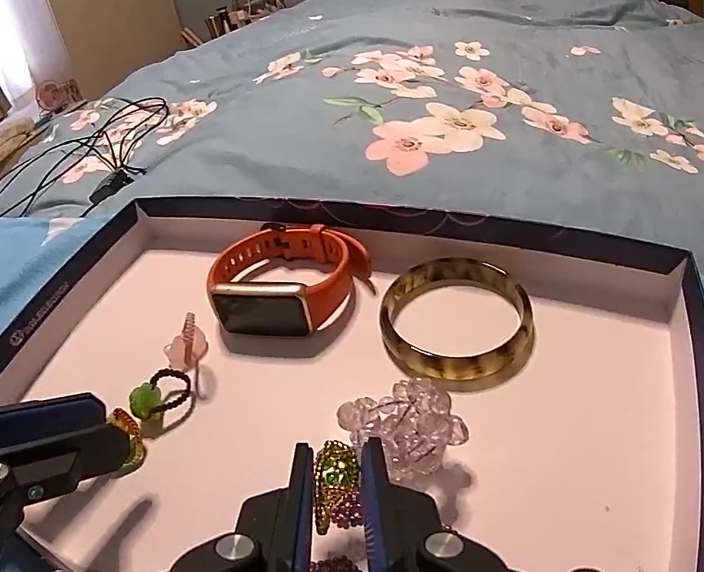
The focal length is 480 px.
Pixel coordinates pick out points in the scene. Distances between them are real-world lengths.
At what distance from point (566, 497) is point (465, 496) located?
3.4 centimetres

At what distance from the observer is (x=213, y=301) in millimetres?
194

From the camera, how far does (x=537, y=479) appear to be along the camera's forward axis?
136 mm

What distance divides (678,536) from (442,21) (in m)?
1.005

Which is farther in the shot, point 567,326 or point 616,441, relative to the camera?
point 567,326

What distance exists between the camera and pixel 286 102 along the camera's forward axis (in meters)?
0.540

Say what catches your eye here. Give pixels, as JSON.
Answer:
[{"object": "green-stone ring", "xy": [335, 472]}]

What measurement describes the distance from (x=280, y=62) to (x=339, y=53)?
0.507 ft

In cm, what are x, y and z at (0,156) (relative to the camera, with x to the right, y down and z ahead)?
(-157.1, -64.7, 166.0)

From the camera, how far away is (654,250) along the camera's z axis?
168 mm

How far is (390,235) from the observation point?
8.44 inches

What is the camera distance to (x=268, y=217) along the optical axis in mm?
239

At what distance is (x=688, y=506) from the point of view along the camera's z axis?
4.22 inches

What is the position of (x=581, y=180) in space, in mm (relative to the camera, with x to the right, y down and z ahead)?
(206, -100, 385)

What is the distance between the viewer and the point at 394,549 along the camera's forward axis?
0.246 feet

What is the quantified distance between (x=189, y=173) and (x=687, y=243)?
48.5cm

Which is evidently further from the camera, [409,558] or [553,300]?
[553,300]

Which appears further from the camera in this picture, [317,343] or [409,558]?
[317,343]
